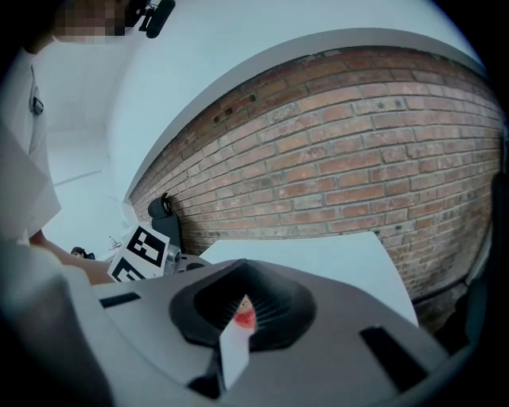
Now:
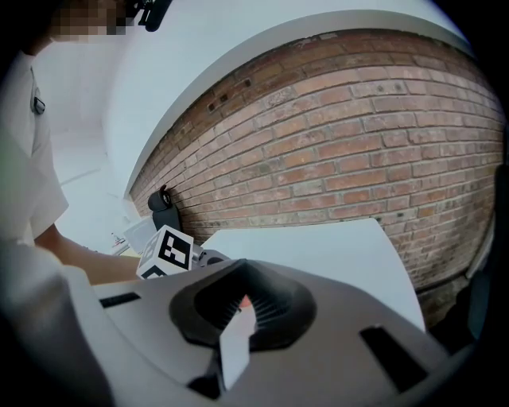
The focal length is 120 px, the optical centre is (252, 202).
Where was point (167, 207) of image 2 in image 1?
[167, 214]
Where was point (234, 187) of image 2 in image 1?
[235, 198]
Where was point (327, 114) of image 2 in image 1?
[328, 131]
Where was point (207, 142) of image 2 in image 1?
[211, 154]
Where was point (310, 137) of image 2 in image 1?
[311, 153]
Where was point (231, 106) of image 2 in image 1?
[236, 120]
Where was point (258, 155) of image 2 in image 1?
[261, 169]
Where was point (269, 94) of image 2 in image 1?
[273, 110]
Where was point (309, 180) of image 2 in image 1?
[310, 194]
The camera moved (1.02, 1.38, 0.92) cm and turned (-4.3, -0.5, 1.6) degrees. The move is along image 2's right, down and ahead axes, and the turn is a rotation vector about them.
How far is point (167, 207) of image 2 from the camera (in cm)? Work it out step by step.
In image 1: (167, 214)
Lens distortion: too large to triangulate
Depth by eye ≈ 70.6 cm
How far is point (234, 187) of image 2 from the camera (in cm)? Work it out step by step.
In image 1: (235, 198)
Lens distortion: small
Corrected for the turn = (235, 198) rotated by (4.3, 0.5, -1.6) degrees = (236, 189)
Shift in x = 236 − 234 = 2 px, too small to triangulate
Depth by eye ≈ 55.8 cm
